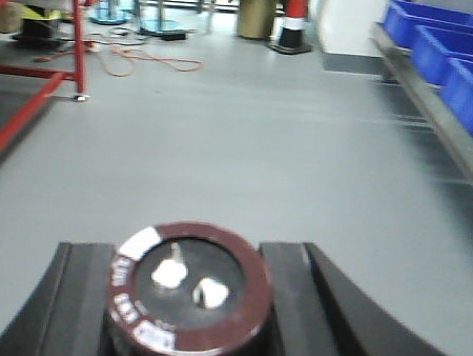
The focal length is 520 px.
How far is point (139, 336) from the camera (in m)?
0.089
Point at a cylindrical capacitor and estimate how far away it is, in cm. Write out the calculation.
Pixel: (189, 298)
Opposite edges: (108, 315), (267, 315)
Apparent size = 267 − 108 = 159 px
Actual size ≈ 2.8 cm
Depth = focal length × actual size ÷ apparent size = 520 × 2.8 ÷ 159 = 9.2 cm
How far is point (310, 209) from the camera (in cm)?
187.9
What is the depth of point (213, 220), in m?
1.806
